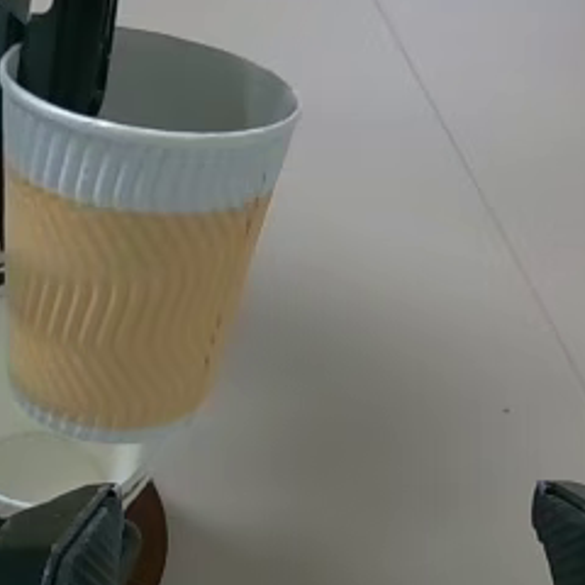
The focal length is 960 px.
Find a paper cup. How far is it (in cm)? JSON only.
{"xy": [137, 201], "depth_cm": 20.3}
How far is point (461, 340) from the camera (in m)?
0.465
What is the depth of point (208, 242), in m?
0.217
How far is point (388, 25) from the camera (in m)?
0.558
